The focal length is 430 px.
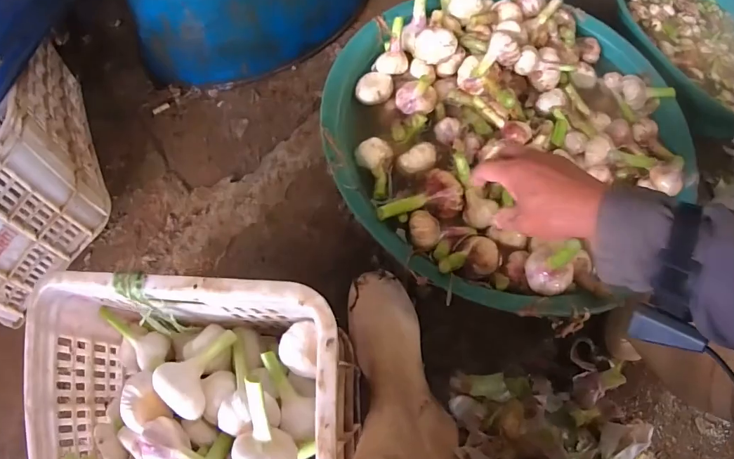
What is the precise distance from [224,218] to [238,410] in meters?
0.367

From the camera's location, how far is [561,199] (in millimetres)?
316

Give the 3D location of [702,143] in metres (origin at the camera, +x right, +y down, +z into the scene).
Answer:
(0.672, -0.191, 0.671)

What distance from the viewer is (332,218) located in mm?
660

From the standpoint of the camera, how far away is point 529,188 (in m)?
0.334

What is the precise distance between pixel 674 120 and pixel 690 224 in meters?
0.400

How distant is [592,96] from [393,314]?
0.457 meters

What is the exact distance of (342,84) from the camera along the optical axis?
0.565 m

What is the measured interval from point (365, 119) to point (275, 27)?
26.4 cm

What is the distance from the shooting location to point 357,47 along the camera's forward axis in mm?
578

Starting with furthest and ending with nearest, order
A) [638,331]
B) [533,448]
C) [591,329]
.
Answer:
1. [591,329]
2. [533,448]
3. [638,331]

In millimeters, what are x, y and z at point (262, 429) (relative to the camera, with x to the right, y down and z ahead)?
(-97, 167, 334)

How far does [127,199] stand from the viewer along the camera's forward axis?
2.249ft

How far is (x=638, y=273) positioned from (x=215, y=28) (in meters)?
0.650

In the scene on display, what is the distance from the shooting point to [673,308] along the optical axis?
0.251 meters

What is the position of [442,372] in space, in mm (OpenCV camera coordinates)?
(100, 200, 571)

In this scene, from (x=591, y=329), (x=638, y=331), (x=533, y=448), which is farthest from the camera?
(x=591, y=329)

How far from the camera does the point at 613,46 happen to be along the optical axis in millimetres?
581

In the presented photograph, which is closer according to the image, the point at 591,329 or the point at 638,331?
the point at 638,331

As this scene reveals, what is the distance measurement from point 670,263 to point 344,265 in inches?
18.25

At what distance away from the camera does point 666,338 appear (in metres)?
0.259
